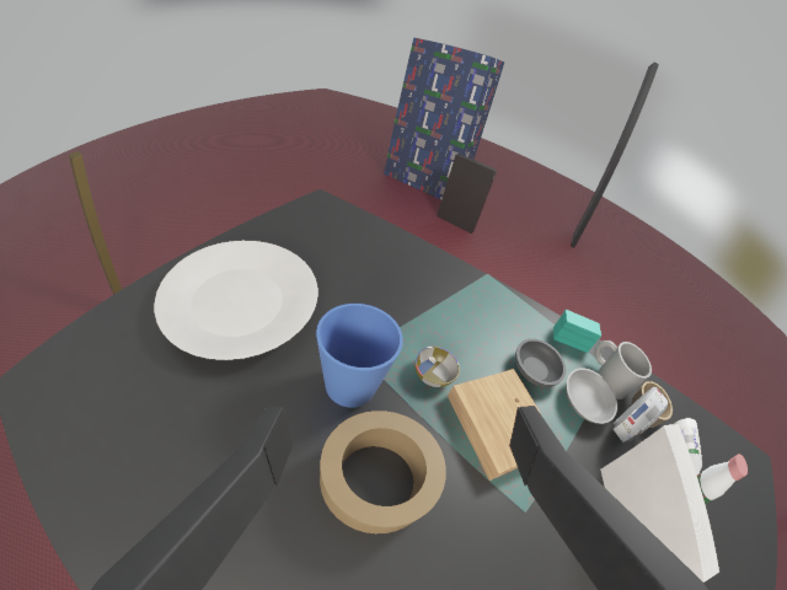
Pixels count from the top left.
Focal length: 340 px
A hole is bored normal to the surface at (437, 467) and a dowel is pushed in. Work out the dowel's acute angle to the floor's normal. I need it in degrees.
0°
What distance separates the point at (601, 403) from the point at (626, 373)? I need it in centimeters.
6 centimeters
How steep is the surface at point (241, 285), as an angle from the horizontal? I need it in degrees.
0°
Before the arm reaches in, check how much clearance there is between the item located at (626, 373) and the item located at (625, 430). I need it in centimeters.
2 centimeters
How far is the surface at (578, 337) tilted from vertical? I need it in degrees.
0°
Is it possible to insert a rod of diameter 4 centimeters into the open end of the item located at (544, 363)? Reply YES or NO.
YES
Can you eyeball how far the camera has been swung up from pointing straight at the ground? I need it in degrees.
48°
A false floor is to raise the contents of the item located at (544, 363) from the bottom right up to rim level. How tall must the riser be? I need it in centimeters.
2 centimeters
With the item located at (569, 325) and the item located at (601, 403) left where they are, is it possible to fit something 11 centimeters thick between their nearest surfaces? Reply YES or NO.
NO
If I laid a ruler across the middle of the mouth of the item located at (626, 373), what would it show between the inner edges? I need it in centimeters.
6 centimeters
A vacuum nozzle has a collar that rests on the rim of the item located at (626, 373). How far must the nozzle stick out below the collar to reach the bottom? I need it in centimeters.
5 centimeters
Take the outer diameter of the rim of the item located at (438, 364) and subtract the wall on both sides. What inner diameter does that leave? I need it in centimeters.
5 centimeters
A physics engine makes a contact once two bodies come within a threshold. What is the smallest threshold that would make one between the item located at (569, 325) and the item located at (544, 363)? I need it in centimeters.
4 centimeters
